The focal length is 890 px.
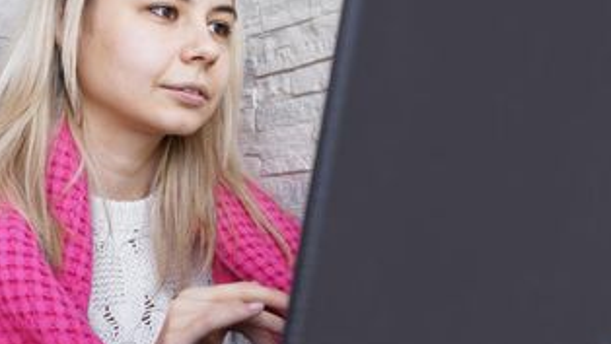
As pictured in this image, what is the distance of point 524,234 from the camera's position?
56 cm

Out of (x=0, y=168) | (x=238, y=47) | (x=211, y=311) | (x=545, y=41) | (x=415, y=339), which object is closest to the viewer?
(x=415, y=339)

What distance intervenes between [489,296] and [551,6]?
181 millimetres

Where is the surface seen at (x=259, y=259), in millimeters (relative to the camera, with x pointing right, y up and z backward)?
(-55, -104, -1063)

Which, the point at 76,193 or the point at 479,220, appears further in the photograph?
the point at 76,193

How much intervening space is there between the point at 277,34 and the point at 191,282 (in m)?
0.35

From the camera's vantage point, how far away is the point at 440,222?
1.61 feet

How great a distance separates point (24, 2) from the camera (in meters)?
1.22

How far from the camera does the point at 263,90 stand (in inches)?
47.6

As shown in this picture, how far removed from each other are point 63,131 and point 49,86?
7cm

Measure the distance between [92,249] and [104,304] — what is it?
0.23 feet

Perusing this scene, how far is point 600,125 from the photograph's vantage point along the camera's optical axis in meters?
0.63

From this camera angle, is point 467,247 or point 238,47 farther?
point 238,47

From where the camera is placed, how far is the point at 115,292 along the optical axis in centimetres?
103

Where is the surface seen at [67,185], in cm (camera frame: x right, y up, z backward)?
(-26, -2, -97)

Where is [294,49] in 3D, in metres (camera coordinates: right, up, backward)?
(-0.01, 0.16, -1.17)

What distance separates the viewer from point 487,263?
0.53 m

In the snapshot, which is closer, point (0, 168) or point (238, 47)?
point (0, 168)

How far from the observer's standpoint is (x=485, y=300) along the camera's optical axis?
53 cm

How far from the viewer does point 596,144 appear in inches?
24.6

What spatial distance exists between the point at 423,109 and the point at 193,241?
70cm

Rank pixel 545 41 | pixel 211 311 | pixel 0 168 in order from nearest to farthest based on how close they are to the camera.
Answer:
pixel 545 41 < pixel 211 311 < pixel 0 168

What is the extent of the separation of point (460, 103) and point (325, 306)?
0.47ft
